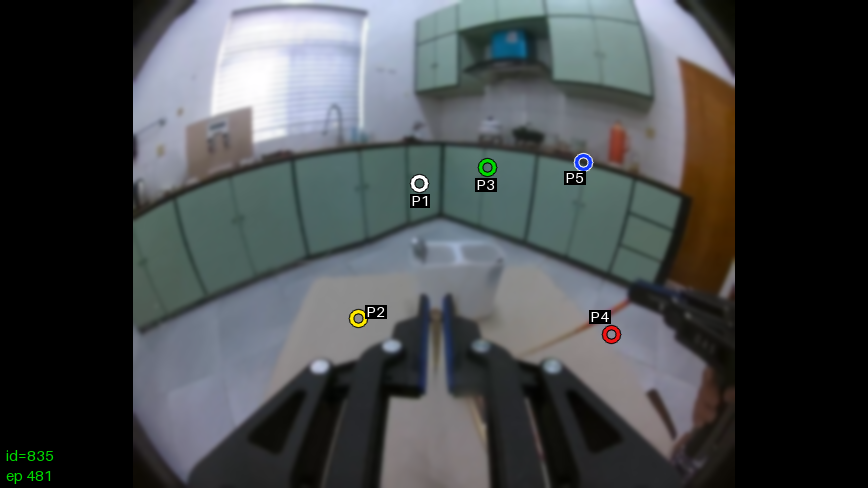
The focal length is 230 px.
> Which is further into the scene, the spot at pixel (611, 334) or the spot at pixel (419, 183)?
The spot at pixel (419, 183), by depth.
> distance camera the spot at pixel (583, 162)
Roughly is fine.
Around 4ft.
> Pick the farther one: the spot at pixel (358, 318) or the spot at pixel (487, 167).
The farther one is the spot at pixel (487, 167).
